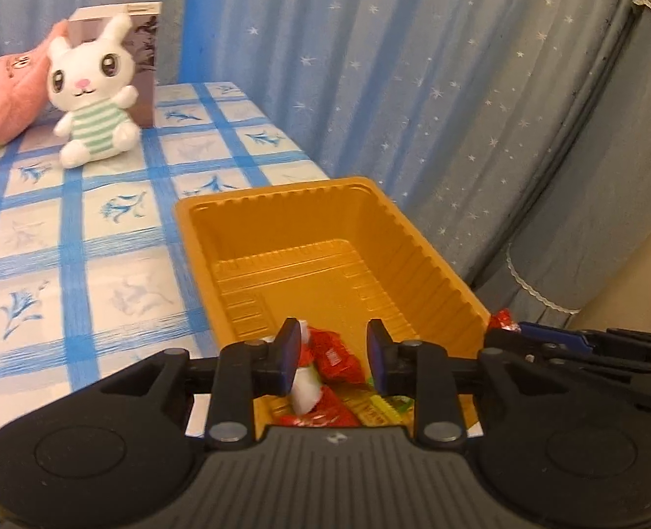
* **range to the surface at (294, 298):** 13.8 in.
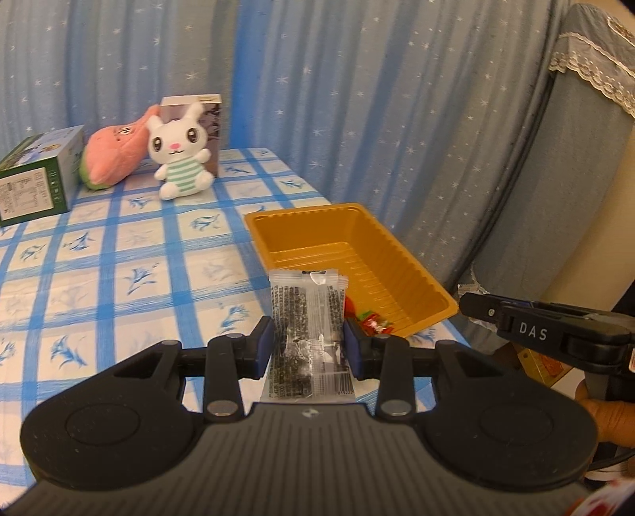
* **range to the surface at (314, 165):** 37.3 in.
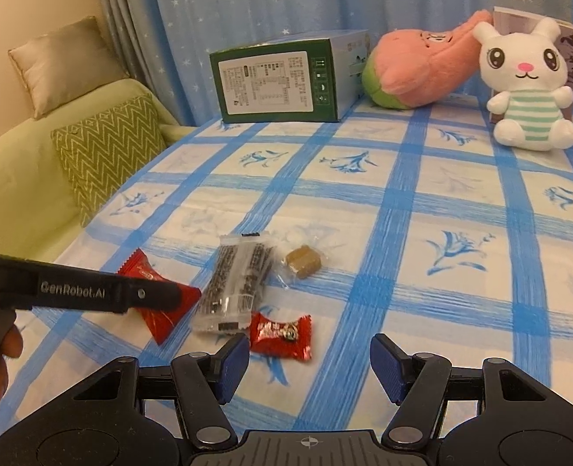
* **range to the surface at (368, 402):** 6.2 in.
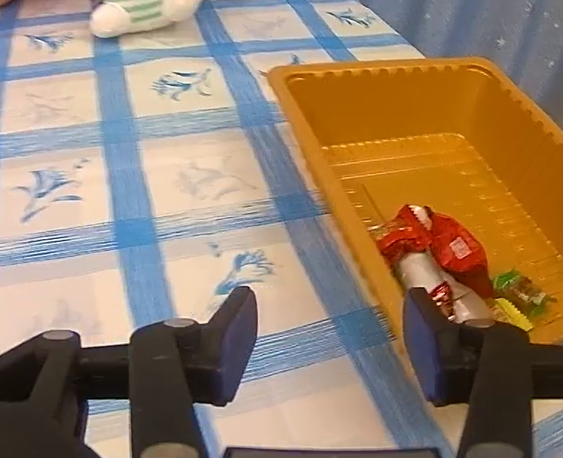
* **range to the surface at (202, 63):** 20.4 in.
